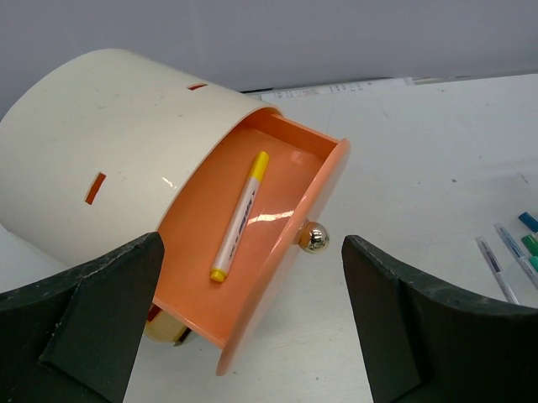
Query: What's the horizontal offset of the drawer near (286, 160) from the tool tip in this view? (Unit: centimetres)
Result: 2.6 centimetres to the right, approximately.
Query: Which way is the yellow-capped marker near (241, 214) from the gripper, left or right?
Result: Pretty sure it's left.
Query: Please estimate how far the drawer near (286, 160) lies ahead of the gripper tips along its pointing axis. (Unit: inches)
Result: 5.7 inches more.
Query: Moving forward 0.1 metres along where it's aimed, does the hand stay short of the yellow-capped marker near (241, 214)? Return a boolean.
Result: false
